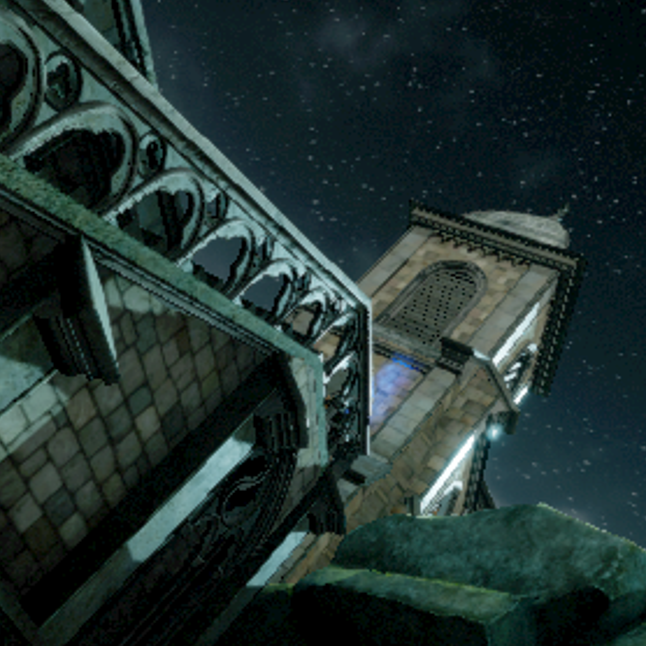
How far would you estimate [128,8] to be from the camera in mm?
8918

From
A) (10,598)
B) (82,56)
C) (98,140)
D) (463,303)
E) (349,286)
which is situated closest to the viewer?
(82,56)

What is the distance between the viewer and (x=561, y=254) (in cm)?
2348

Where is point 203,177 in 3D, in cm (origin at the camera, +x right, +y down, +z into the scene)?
(-115, -130, 737)

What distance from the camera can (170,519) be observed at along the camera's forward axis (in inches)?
324

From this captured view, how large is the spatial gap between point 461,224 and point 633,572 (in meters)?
18.3

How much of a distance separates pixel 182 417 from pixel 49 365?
273cm

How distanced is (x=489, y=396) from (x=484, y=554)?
1115cm

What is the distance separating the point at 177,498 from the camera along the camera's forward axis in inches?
323

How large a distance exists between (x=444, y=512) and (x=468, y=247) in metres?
8.61

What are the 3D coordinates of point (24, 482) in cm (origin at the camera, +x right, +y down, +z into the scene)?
(-281, 150, 666)

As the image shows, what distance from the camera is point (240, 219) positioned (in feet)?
26.3

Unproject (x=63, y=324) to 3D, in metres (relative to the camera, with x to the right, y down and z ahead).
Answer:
(-1.98, 0.04, 5.63)

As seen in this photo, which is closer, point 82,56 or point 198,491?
point 82,56

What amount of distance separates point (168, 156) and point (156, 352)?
196 cm

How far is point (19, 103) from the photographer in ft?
17.9

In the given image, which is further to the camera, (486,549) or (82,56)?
(486,549)

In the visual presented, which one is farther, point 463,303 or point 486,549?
point 463,303

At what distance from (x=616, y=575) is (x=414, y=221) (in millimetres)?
18828

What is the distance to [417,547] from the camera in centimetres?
946

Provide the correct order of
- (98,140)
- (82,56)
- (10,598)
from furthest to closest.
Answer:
(98,140), (10,598), (82,56)

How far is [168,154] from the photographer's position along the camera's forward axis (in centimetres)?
687

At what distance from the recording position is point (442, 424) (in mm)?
18996
